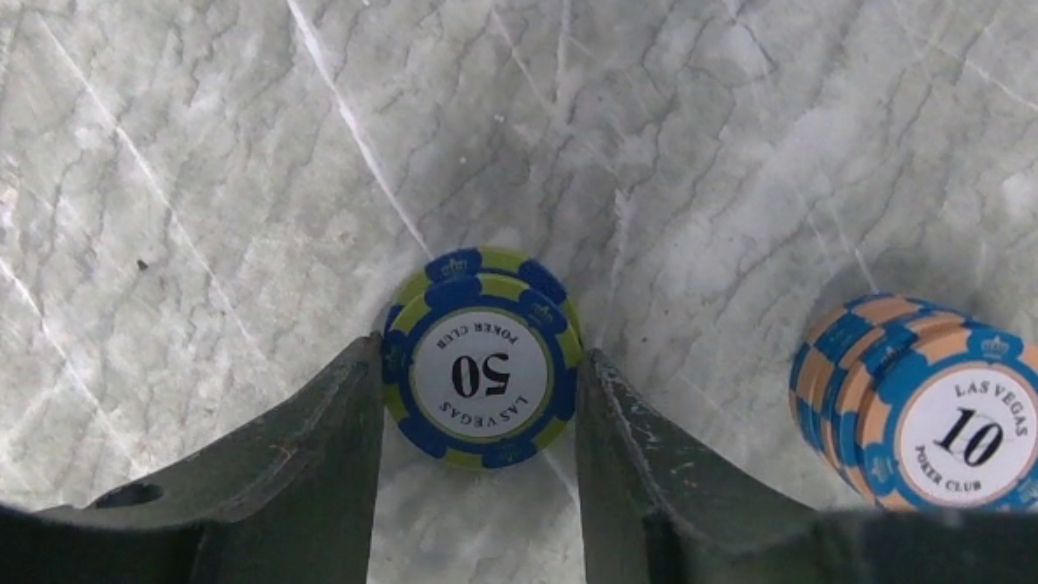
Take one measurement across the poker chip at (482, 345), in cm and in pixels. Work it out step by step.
True span ≈ 4.0 cm
Edges: (482, 270), (482, 467)
Apparent span = 467 - 270 = 197 px
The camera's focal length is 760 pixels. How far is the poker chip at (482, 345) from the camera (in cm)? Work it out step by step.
Distance from the camera = focal length × true span / apparent span = 760 × 4.0 / 197 = 15.4 cm
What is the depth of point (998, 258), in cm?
15.5
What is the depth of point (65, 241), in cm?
14.7
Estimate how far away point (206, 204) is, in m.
0.15
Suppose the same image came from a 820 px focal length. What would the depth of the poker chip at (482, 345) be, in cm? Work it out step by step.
Distance from the camera = focal length × true span / apparent span = 820 × 4.0 / 197 = 16.6 cm
